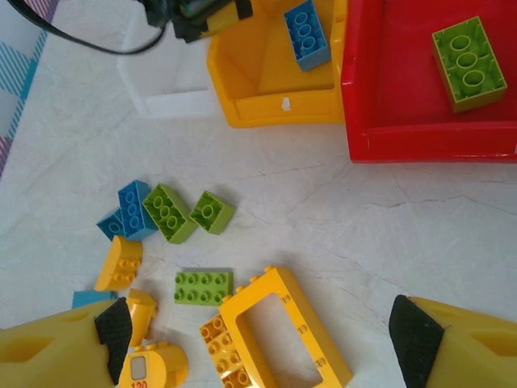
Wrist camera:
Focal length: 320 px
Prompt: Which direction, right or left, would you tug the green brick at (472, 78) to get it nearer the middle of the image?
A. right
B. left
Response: B

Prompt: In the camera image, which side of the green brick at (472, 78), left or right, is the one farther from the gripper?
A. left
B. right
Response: B

